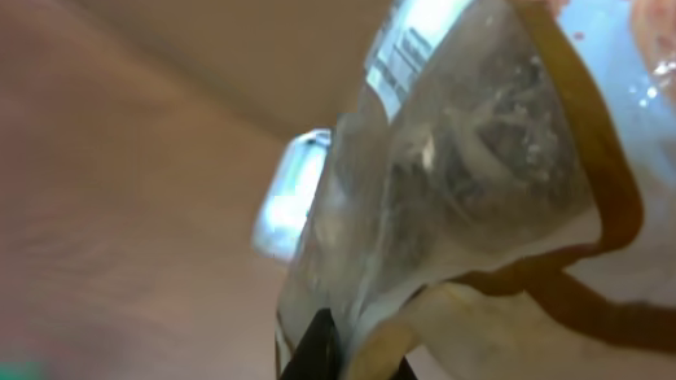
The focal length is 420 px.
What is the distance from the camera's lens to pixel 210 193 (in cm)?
49.6

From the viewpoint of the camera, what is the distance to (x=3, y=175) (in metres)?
0.455

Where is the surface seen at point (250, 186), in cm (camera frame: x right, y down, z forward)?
(-10.5, -0.5, 51.3)

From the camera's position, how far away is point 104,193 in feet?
1.536

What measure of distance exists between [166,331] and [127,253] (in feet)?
0.304

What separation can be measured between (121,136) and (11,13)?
0.274m

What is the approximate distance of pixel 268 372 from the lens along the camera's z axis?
0.402m

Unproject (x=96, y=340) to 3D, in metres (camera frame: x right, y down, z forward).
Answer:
(-0.217, 0.135, 0.388)

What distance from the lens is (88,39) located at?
0.594 metres

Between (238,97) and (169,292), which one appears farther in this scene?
(238,97)

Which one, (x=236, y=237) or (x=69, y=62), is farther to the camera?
(x=69, y=62)

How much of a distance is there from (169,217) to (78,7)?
369mm

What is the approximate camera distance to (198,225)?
471 mm

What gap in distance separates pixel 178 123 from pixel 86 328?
0.857 ft

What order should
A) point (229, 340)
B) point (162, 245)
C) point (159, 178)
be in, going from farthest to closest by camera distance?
point (159, 178), point (162, 245), point (229, 340)

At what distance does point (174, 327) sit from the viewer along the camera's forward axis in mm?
407

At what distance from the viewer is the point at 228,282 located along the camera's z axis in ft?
1.450
